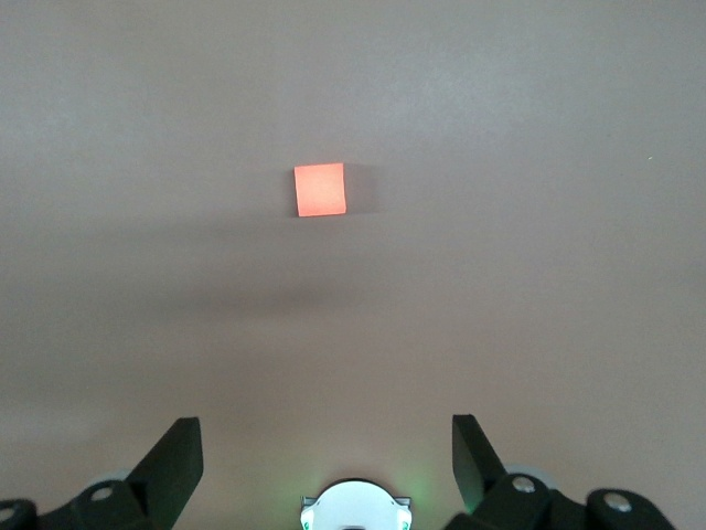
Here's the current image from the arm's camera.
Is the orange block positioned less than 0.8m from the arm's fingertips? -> yes
